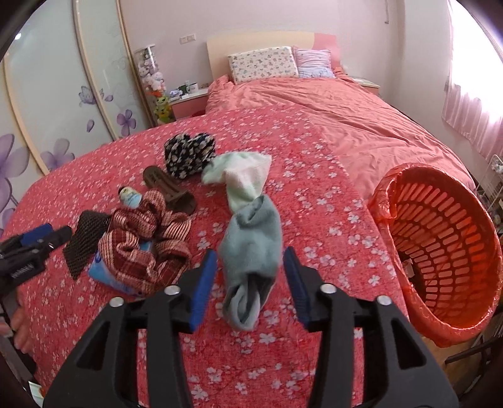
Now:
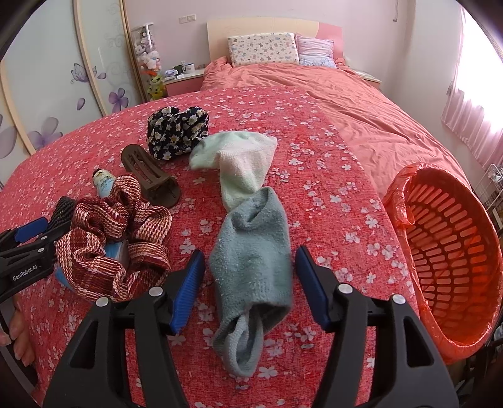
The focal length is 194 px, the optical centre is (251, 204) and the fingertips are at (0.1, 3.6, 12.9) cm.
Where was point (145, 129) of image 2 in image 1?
[160, 152]
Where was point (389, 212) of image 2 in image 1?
[373, 209]
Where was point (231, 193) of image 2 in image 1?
[236, 201]
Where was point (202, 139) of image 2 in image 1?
[211, 160]
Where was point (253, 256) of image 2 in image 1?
[251, 242]
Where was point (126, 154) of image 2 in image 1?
[147, 174]
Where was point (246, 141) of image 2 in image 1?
[246, 160]
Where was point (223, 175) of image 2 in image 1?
[229, 188]
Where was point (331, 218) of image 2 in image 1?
[317, 216]
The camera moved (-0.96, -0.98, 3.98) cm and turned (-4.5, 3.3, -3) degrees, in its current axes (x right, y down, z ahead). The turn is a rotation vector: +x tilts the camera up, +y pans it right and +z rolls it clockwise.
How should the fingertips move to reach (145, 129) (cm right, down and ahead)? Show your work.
Same point in image 1: (160, 152)
Lens distortion: too large to triangulate
Estimated depth ≈ 24.8 cm
Right of the camera ≈ -16.1 cm
Down from the camera ≈ -11.5 cm
From the fingertips = (right, down, depth) − fingertips = (-16.1, -11.5, 24.8) − (0.1, 3.6, 12.9) = (-16.2, -15.1, 11.9) cm
Would closing now pinch that exact spot? no
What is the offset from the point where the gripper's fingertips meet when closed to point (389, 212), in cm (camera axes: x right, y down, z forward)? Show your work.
Same point in image 1: (373, 209)
Lens distortion: too large to triangulate
Estimated depth ≈ 15.6 cm
Right of the camera ≈ 13.7 cm
Down from the camera ≈ 0.8 cm
From the fingertips = (right, down, depth) − fingertips = (13.7, 0.8, 15.6) − (0.1, 3.6, 12.9) = (13.6, -2.8, 2.7) cm
Would closing now pinch that exact spot? no
